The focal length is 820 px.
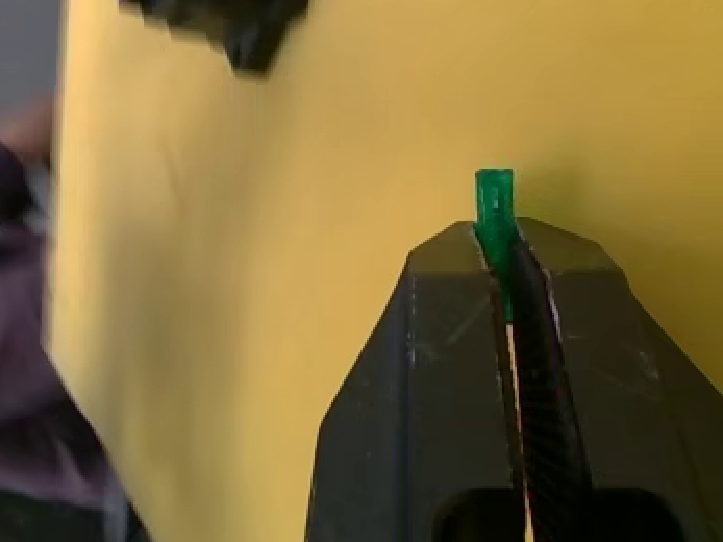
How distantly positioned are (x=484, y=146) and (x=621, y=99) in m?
0.026

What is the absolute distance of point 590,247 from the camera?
0.088m

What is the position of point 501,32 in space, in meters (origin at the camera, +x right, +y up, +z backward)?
(0.019, 0.032, -0.107)

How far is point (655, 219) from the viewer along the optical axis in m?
0.083

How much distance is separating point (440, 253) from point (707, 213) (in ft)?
0.091

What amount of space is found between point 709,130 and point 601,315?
0.022 metres

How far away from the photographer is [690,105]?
79 millimetres

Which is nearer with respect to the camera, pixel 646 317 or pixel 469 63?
pixel 646 317

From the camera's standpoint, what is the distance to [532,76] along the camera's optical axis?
0.101m

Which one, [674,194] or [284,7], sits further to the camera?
[284,7]

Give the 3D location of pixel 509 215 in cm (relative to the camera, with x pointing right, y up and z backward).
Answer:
(1.8, 0.7, -9.8)

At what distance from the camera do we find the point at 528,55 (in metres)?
0.102

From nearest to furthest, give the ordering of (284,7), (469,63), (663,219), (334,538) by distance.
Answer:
(334,538) < (663,219) < (469,63) < (284,7)

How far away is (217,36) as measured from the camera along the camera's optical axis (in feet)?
0.636

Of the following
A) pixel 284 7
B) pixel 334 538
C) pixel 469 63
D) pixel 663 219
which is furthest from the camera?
pixel 284 7

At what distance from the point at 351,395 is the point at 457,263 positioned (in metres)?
0.020

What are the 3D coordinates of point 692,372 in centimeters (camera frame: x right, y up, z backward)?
(2.9, -0.9, -7.1)

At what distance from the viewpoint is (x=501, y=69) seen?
0.107 metres

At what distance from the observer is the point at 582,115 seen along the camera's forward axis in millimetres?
93

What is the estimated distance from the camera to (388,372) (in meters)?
0.070

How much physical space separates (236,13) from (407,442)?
134 mm
